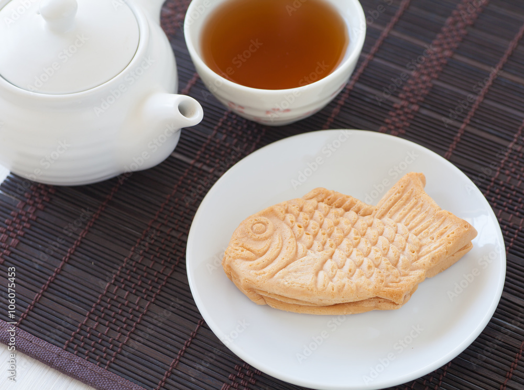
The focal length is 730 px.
### Need depth of the taiyaki pastry from the camera. (in centimeters) Roughly is fine. Leave out the unit.
38

### Measure how far point (61, 196) and the taiyaki pastry located at (346, 250) are from each other. (in centimeters) Roughly is fine. Leave out the unit.
17

### In the actual world, point (334, 274) is how far from point (138, 248) (centimeters)? Roughly is fine. Leave out the unit.
12

### I'd like the distance from the camera to point (138, 248). (in centimeters) Roughly is fine. Leave out the unit.
42

### what is distance of point (436, 261) to the camera
(in centimeters) Roughly is fine. Leave out the unit.
38

### Please tell me the depth of point (334, 274) as seen from the camera. (in centimeters) Roughly is fine. Leave out the unit.
37

### Checking: how far is point (61, 196) from my camera right now (centimeters)? Roughly is fine. Leave out the unit.
43

